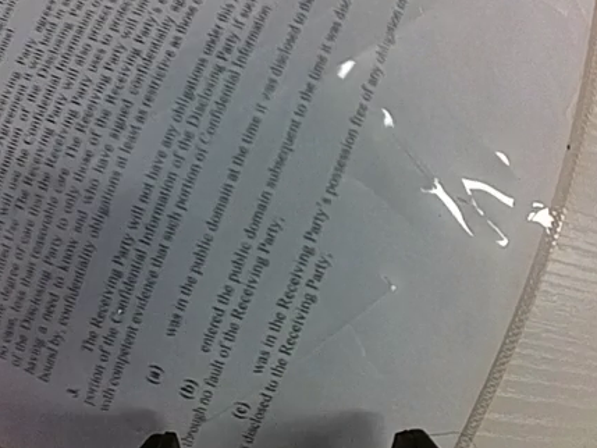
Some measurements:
Pixel (228,355) is at a depth of 11 centimetres.
The camera is separated from pixel (441,441) by 11 centimetres.
The camera sees pixel (443,17) at a depth of 11 centimetres.
The direct distance between pixel (441,441) and pixel (443,17) works out to 11 centimetres.
Pixel (70,68) has a depth from the camera of 11 centimetres.
Along the camera's viewing axis, pixel (433,245) is 11 centimetres out.
Measured point to point, pixel (433,245) and pixel (287,249) are 3 centimetres apart.
The real-world distance between pixel (181,209) and pixel (70,68) is approximately 5 centimetres.
